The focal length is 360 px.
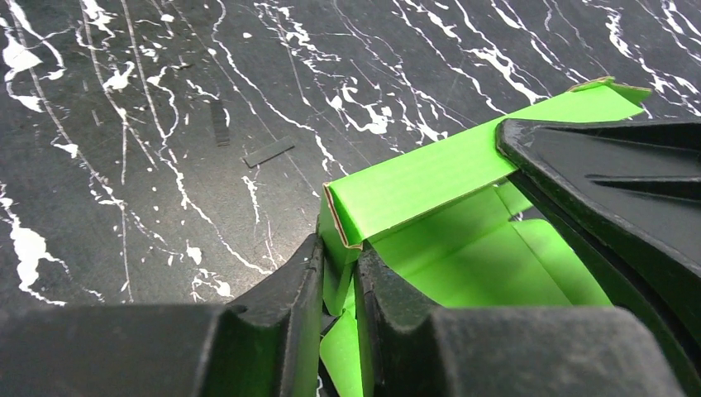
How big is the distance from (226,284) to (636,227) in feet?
0.534

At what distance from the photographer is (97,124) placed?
184 mm

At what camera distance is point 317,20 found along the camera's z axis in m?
0.252

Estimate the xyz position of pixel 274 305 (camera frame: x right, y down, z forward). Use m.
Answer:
(-0.015, 0.023, 0.078)

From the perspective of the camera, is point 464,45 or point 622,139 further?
point 464,45

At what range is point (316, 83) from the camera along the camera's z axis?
0.230m

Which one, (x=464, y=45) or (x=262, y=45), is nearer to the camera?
(x=262, y=45)

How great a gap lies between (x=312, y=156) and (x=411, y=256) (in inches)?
3.13

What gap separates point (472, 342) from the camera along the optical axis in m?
0.032

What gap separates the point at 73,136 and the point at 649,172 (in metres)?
0.251

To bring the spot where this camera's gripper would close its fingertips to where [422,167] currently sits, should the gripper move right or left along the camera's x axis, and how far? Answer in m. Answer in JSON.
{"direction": "right", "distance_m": 0.030}

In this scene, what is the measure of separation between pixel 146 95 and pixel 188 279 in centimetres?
10.7

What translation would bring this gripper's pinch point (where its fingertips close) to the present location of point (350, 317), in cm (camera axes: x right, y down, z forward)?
(0.6, 3.9, 2.6)

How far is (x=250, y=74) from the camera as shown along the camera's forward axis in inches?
8.65

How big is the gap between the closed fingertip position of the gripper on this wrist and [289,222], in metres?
0.049

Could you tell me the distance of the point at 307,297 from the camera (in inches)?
3.41

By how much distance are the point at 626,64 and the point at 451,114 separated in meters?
0.215

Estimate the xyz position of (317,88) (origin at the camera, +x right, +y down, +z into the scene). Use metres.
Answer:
(-0.017, -0.072, 0.228)

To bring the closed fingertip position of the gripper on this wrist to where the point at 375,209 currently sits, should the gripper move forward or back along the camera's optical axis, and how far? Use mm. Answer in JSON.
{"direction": "back", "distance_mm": 32}

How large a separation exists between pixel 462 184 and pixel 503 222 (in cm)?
10.5

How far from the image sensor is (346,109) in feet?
0.748

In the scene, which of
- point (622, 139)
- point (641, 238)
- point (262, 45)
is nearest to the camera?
point (641, 238)

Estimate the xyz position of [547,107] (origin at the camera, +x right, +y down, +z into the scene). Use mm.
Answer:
(87, -40, 151)

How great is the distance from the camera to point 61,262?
0.156 meters

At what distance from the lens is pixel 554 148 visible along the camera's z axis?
130 millimetres

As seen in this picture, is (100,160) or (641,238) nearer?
(641,238)

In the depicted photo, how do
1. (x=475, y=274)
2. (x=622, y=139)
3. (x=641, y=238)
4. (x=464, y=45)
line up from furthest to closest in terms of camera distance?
(x=464, y=45) > (x=475, y=274) > (x=622, y=139) > (x=641, y=238)
